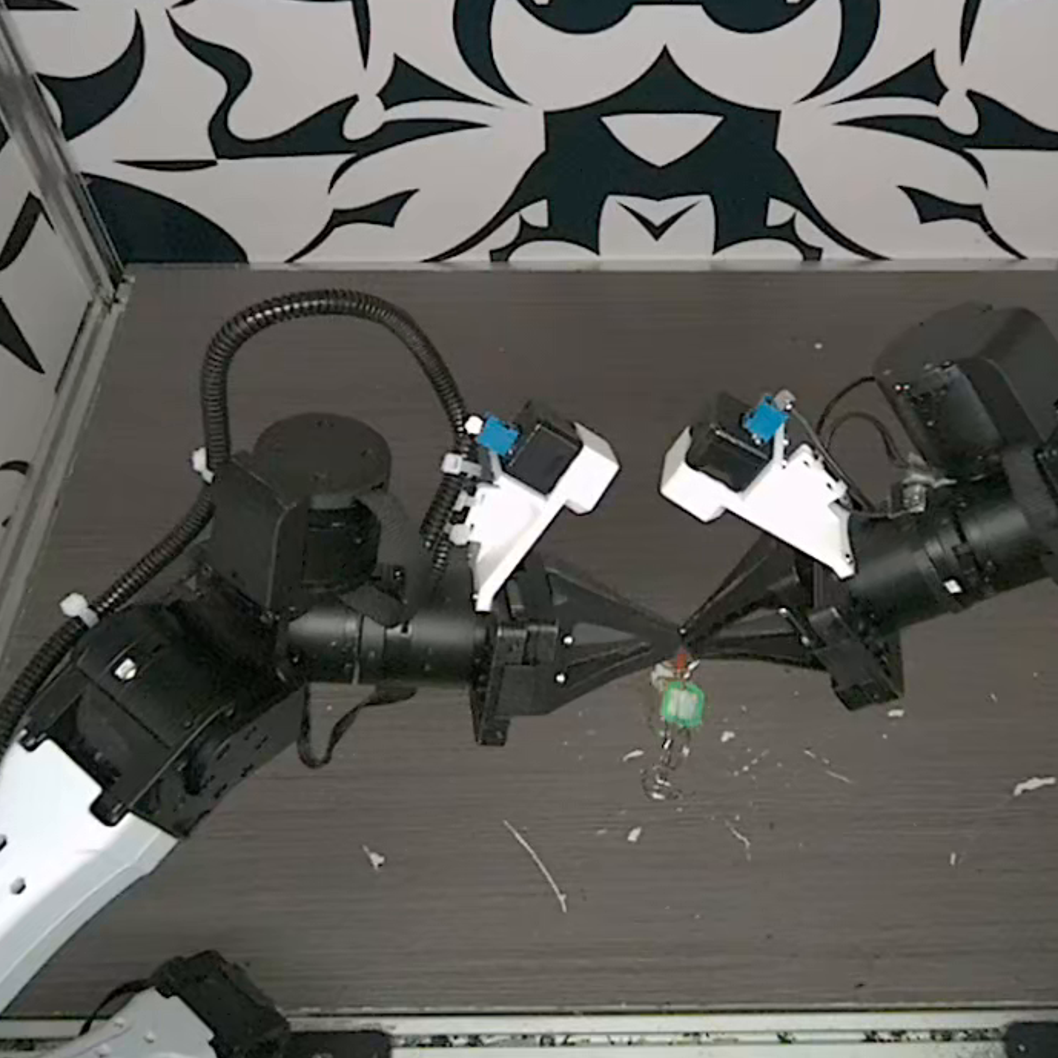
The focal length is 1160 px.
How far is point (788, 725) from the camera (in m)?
0.919
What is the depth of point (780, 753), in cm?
90.4
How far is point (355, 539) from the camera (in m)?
0.487
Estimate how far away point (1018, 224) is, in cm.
124.6
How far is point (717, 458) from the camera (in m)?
0.497
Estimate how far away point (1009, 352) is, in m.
0.447
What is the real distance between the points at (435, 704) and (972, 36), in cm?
76.0
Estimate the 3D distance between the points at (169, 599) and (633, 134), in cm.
76.2
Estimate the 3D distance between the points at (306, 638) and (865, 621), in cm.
24.8
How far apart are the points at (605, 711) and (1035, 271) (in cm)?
69.0
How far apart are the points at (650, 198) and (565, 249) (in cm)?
11.1
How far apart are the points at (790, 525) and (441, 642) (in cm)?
16.5
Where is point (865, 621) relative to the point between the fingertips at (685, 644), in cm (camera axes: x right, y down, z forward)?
7.6, -2.4, -6.2
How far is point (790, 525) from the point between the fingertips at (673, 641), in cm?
10.5
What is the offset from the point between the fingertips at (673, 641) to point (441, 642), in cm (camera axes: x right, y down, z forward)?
-10.8, -1.1, -5.4
